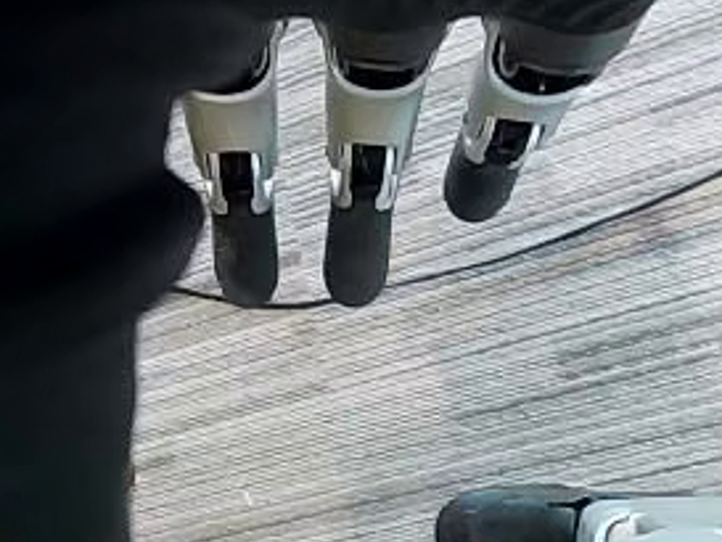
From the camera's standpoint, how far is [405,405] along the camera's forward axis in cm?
58.3

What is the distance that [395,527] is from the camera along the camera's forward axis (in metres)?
0.563

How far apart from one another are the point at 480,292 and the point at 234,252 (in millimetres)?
437

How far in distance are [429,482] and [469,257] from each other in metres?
0.167

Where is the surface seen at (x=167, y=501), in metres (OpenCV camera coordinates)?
(-0.153, 0.183, 0.613)

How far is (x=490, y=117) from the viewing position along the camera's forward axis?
0.155 meters

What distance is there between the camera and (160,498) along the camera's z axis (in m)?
0.615

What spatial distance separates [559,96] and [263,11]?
0.090 metres

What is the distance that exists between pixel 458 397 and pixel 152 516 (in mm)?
261

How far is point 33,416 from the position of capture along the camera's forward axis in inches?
2.00

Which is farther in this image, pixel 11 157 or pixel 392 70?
pixel 392 70

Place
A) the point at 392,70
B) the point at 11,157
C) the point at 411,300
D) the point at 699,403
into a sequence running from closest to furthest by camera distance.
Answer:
the point at 11,157 < the point at 392,70 < the point at 699,403 < the point at 411,300

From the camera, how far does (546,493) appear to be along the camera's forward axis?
1.718 feet

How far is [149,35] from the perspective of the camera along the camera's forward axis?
0.051 metres

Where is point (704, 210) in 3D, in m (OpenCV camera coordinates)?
(0.234, -0.040, 0.565)

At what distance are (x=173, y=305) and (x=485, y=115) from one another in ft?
1.757

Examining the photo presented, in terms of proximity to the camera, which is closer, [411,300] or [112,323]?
[112,323]

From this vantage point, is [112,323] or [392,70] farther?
[392,70]

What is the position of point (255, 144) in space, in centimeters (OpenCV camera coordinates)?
(-1.9, -2.3, 14.4)

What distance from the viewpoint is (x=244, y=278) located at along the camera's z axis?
178 millimetres

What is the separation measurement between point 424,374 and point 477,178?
417 mm

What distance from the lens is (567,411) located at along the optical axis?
0.553m

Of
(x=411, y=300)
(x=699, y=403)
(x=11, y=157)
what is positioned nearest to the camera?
(x=11, y=157)
